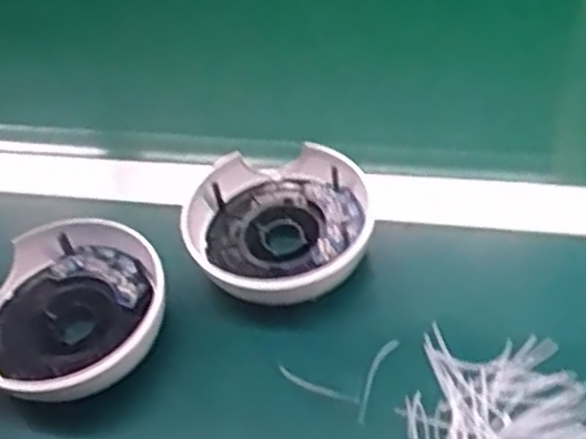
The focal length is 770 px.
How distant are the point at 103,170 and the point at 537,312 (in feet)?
1.061

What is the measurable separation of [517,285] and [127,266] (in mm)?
237

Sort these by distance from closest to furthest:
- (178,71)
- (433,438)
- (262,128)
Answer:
(433,438) → (178,71) → (262,128)

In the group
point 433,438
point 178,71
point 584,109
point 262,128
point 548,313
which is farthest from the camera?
point 262,128

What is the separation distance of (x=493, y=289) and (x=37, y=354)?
273mm

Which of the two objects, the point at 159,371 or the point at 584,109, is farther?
the point at 584,109

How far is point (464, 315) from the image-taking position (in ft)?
1.487

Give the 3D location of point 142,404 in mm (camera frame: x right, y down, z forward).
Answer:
(-85, 104, 440)

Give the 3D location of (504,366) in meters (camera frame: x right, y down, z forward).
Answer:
(0.118, 0.082, 0.430)

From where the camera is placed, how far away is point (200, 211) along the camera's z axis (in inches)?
19.94

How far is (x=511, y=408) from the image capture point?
1.361 feet

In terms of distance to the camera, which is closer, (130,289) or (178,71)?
(130,289)

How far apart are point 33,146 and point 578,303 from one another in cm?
40.5

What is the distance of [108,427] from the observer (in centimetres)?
43.8

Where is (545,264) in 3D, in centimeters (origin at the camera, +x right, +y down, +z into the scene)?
(15.6, 2.8, 47.4)

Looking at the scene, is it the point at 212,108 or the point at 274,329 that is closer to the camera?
the point at 274,329

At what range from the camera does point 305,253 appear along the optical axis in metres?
0.478

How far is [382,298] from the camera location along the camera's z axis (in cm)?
46.6

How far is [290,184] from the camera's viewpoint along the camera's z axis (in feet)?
1.695

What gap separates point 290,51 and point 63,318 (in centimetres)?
84.3

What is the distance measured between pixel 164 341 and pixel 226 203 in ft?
0.354

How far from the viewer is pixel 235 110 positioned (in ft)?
4.547

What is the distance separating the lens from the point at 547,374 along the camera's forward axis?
1.393 ft
